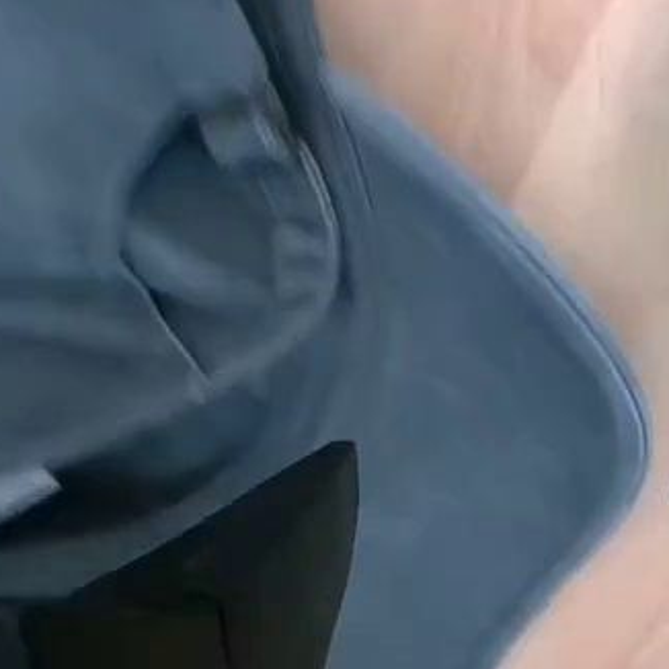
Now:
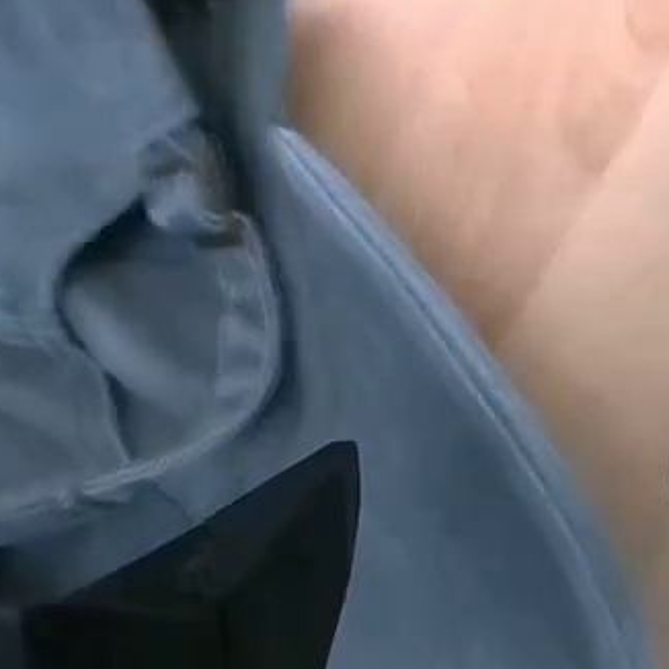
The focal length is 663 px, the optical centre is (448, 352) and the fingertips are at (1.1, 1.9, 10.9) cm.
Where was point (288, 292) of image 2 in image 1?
[336, 200]
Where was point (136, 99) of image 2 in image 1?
[193, 49]
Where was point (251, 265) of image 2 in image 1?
[316, 185]
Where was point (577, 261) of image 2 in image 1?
[556, 153]
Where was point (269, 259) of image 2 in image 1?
[323, 178]
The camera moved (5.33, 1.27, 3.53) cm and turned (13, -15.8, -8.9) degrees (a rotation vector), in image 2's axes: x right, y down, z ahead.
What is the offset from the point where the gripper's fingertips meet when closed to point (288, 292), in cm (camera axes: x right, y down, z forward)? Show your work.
Match in image 1: (336, 200)
Lens distortion: small
Without the rotation = (336, 200) rotated by (-13, 15.8, 8.9) degrees = (533, 353)
Parallax in x = 533 − 288 = 245 px
Pixels from centre = 533 − 448 = 85 px
Depth = (focal length × move right − pixels from centre × move ahead) ÷ parallax = (663 × 5.33 − 85 × 3.53) ÷ 245 = (3533.79 − 300.05) ÷ 245 = 3233.74 ÷ 245 = 13.2 cm
Right of the camera = (x − centre x) × depth ÷ focal length = (288 − 448) × 13.2 ÷ 663 = -3.2 cm
Down from the camera = (y − centre y) × depth ÷ focal length = (292 − 352) × 13.2 ÷ 663 = -1.2 cm
From the fingertips = (right, down, depth) − fingertips = (-3.2, -1.2, 13.2) − (1.1, 1.9, 10.9) = (-4.3, -3.1, 2.3) cm
If I closed now, would that point be between the fingertips? no
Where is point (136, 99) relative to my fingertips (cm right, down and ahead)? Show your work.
Match in image 1: (193, 49)
Lens distortion: small
Without the rotation = (193, 49) rotated by (-13, 15.8, 8.9) degrees = (430, 210)
Parallax in x = 430 − 136 = 294 px
Pixels from centre = 430 − 448 = -18 px
Depth = (focal length × move right − pixels from centre × move ahead) ÷ parallax = (663 × 5.33 − (-18) × 3.53) ÷ 294 = (3533.79 − (-63.54)) ÷ 294 = 3597.33 ÷ 294 = 12.2 cm
Right of the camera = (x − centre x) × depth ÷ focal length = (136 − 448) × 12.2 ÷ 663 = -5.7 cm
Down from the camera = (y − centre y) × depth ÷ focal length = (99 − 352) × 12.2 ÷ 663 = -4.7 cm
From the fingertips = (right, down, depth) − fingertips = (-5.7, -4.7, 12.2) − (1.1, 1.9, 10.9) = (-6.8, -6.6, 1.3) cm
If I closed now, would that point be between the fingertips? no
